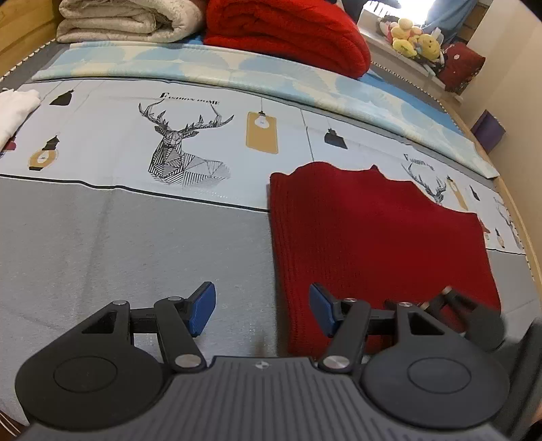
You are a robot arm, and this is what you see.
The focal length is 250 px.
Question: Nearer to camera: the spot at x=327, y=68, or the spot at x=265, y=282?
Answer: The spot at x=265, y=282 is closest.

Question: What margin of depth does the spot at x=190, y=200 have over the spot at x=145, y=232?
Answer: 43 mm, approximately.

Question: If you measured from the camera, would the spot at x=198, y=108 or the spot at x=271, y=83 be closer?
Answer: Pretty sure it's the spot at x=198, y=108.

Question: Let me know the depth of the spot at x=381, y=41.
Answer: Estimated at 1039 mm.

Question: Please give distance of the spot at x=145, y=232 from the spot at x=190, y=200.
Answer: Around 76 mm, point to point.

Question: Report the point-to-point distance between the spot at x=271, y=83 and the spot at x=198, y=108.
Answer: It comes to 226 mm.

Question: Determine the distance from the spot at x=265, y=282 to the spot at x=327, y=68.
Answer: Roughly 767 mm.

